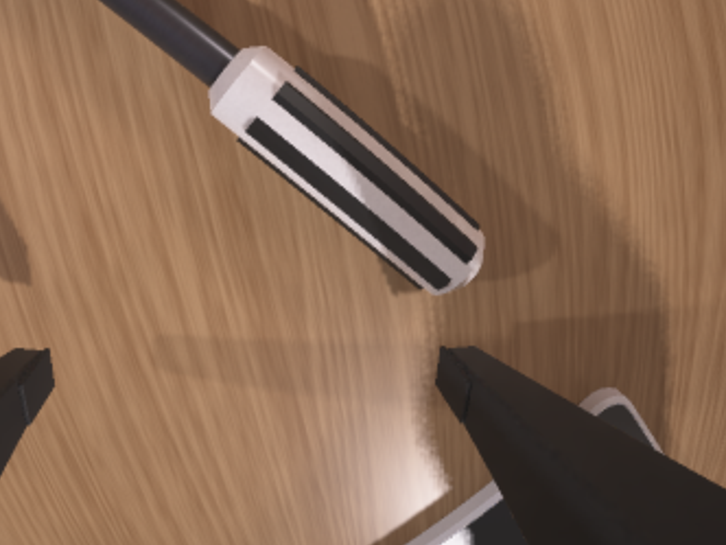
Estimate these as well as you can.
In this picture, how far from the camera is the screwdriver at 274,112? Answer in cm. 9.1 cm
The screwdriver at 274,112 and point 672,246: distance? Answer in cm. 11.9 cm
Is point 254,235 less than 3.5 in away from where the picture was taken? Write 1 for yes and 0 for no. 0
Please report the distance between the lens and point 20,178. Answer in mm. 100 mm
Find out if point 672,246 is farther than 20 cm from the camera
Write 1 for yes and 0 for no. 0
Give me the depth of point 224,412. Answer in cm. 12.7 cm
